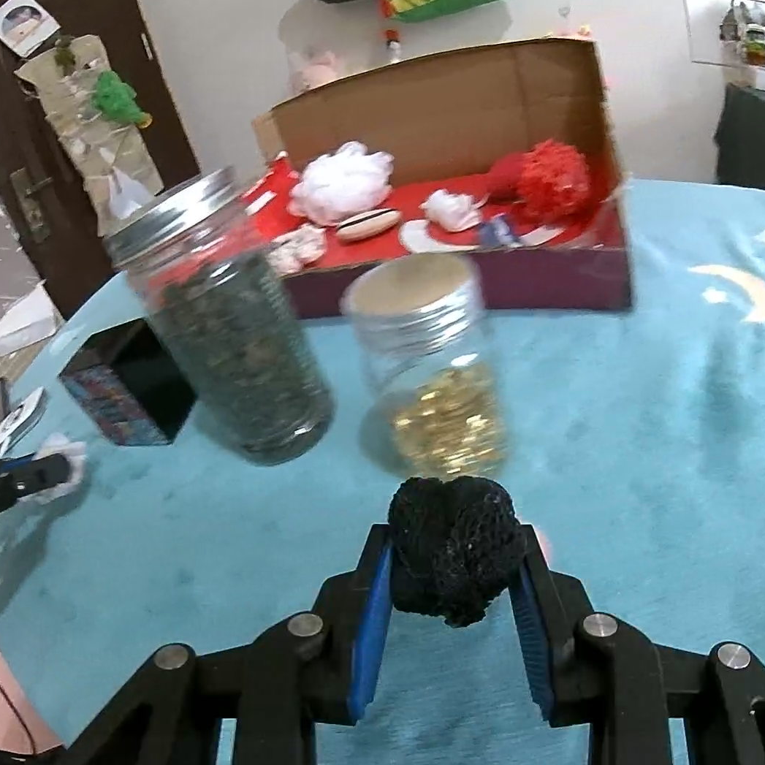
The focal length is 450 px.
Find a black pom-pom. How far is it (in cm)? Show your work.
Pixel: (458, 540)
Edge pixels: (455, 479), (457, 626)
Size in the image = √((457 - 455)² + (626 - 479)²) = 147 px
True size ≈ 3.6 cm
Depth = focal length × true size / size in the image = 450 × 3.6 / 147 = 11.0 cm
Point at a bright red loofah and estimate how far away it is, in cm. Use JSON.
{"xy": [555, 174], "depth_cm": 26.9}
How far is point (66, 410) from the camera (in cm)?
31.1
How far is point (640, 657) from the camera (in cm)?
6.5
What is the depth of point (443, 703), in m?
0.116
